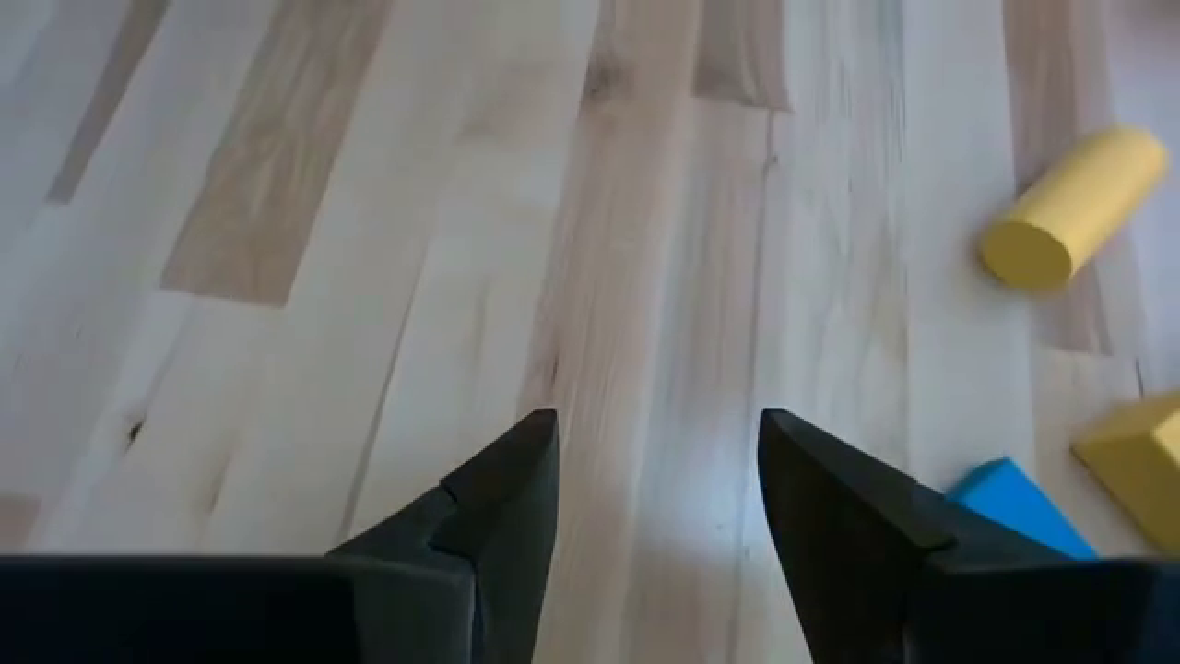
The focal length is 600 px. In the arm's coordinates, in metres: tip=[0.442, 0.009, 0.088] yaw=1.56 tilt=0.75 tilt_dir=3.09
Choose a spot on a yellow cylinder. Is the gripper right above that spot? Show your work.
Yellow cylinder: pixel (1073, 209)
Going straight down, the gripper lands at: (625, 500)
Gap right in the picture ≈ 0.149 m
Gap up in the picture ≈ 0.091 m
Picture right, in the arm's axes = (cos(yaw), sin(yaw)) = (cos(1.56), sin(1.56)) = (0.011, 1.000)
Picture up, in the arm's axes = (-sin(yaw), cos(yaw)) = (-1.000, 0.011)
Move = gap right * picture right + gap up * picture up = 0.149 * (0.011, 1.000) + 0.091 * (-1.000, 0.011) = (-0.089, 0.150) m
Goal = tip + move = (0.442, 0.009) + (-0.089, 0.150) = (0.353, 0.159) m
Distance to move = sqrt((-0.089)^2 + 0.150^2) = 0.174 m
Lined up (within 0.02 m)? 0.174 >= 0.02, so no
